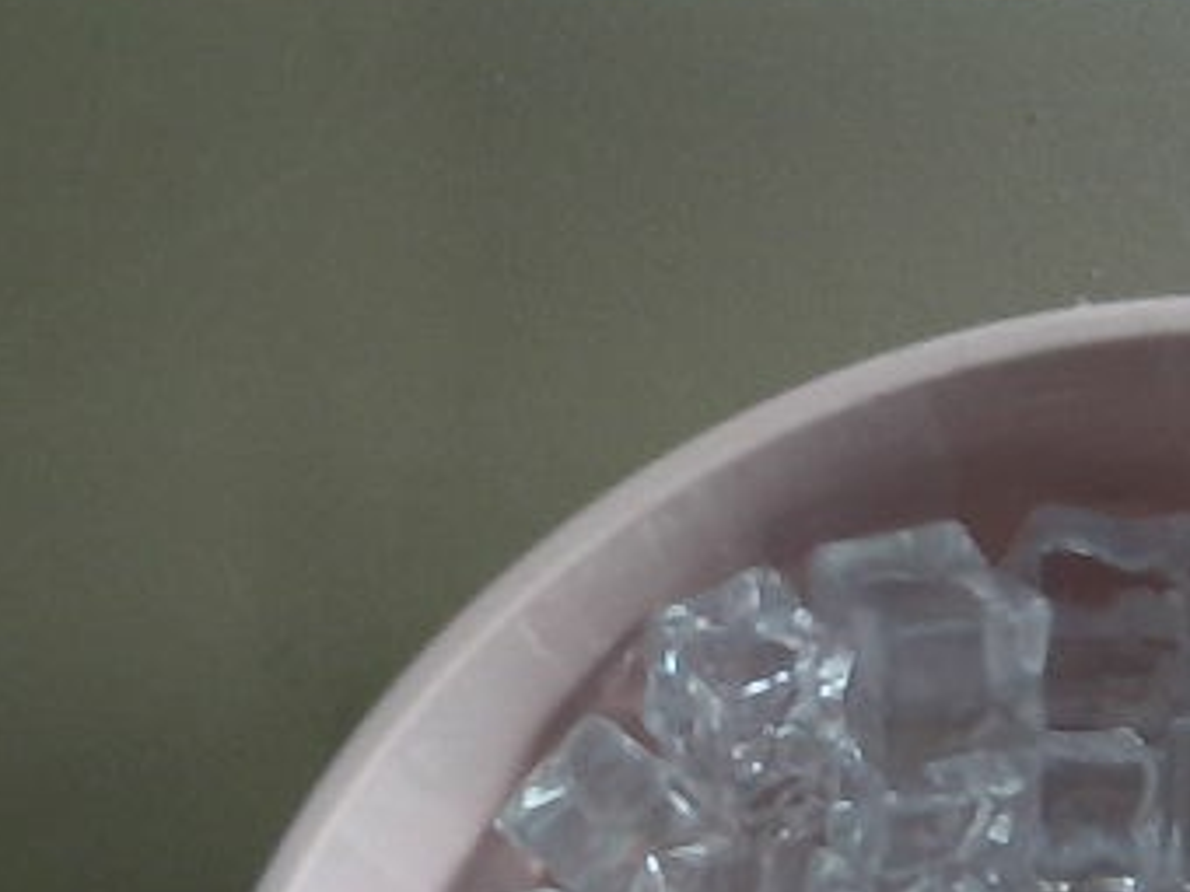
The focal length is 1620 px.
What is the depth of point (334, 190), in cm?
24.7
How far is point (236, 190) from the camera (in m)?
0.247
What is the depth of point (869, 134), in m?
0.245
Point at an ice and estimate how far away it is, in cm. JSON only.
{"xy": [1125, 585], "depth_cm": 19.7}
